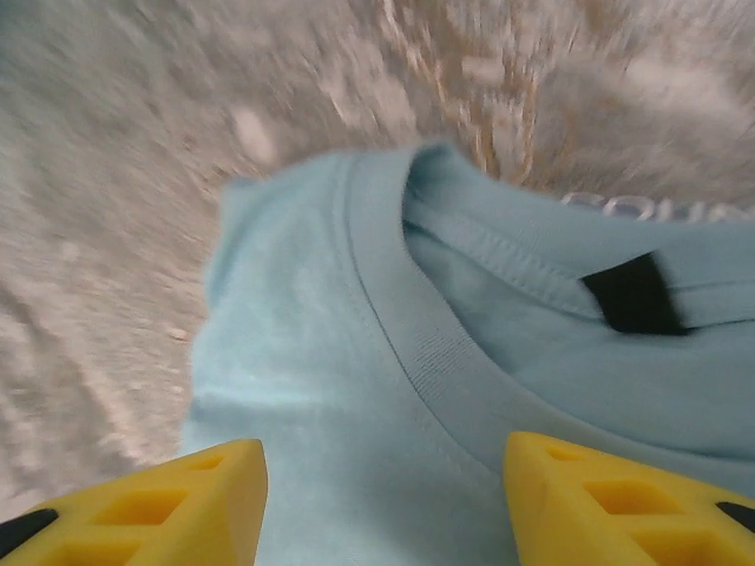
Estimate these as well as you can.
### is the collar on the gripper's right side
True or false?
true

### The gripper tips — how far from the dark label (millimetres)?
71 millimeters

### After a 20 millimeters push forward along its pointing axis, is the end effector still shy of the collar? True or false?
true

